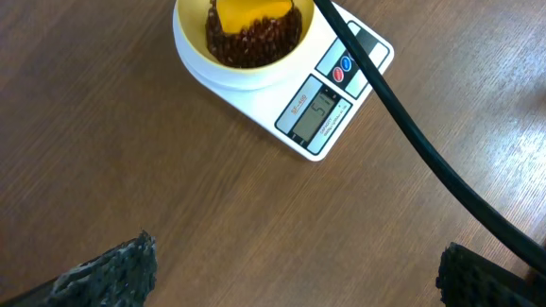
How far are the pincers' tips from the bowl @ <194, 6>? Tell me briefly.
About 270 millimeters.
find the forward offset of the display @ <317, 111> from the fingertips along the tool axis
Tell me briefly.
233 millimeters along the approach axis.
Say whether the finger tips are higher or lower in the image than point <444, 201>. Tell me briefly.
The finger tips are lower in the image.
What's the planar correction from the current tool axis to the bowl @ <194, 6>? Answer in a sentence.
In gripper coordinates, pointing the fingers straight at the bowl @ <194, 6> calls for a shift of 101 millimeters left and 67 millimeters up.
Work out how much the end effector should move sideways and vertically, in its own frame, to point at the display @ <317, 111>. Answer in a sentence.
The gripper should go 16 millimeters right and 33 millimeters down.
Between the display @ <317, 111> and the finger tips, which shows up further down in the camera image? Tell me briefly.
The finger tips are further down in the camera image.
